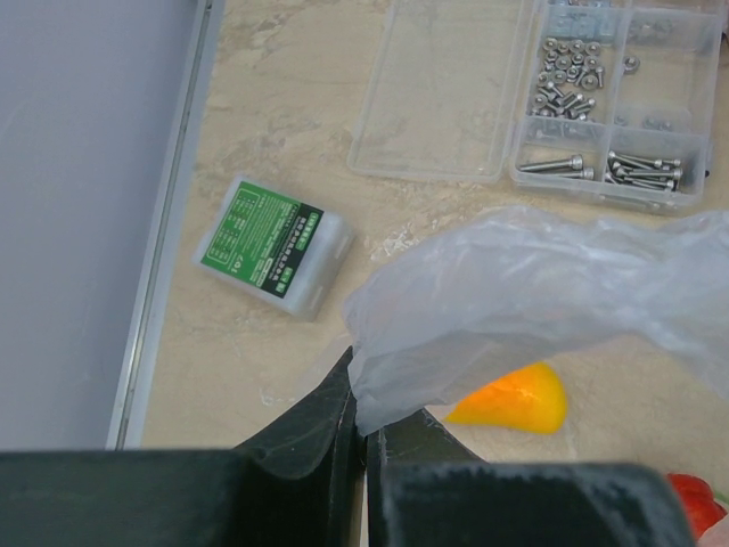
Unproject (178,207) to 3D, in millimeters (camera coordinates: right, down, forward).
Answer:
(-179, -63, 486)

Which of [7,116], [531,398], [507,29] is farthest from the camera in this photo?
[507,29]

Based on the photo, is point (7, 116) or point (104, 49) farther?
point (104, 49)

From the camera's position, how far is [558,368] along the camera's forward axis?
34.9 centimetres

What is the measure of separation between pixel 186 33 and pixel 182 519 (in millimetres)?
625

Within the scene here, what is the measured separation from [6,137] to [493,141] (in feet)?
1.240

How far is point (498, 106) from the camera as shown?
1.358 feet

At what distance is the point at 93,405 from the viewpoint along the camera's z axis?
46.1 cm

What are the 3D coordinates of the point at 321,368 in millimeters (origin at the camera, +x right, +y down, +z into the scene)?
(-33, 76, 395)

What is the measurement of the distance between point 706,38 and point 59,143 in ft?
1.756

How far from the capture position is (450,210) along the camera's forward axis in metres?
0.402

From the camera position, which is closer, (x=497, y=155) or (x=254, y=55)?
(x=497, y=155)

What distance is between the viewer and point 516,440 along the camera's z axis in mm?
342

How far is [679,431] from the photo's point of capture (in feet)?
1.045

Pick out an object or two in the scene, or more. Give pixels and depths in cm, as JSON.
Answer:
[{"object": "small green-labelled box", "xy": [272, 242], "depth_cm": 38.7}, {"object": "orange-yellow fruit", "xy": [515, 399], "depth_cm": 31.9}, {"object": "red fruit", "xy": [698, 501], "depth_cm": 27.5}]

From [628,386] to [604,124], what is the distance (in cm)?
20.4

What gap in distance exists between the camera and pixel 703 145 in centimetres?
34.1

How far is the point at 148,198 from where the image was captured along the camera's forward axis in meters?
0.508
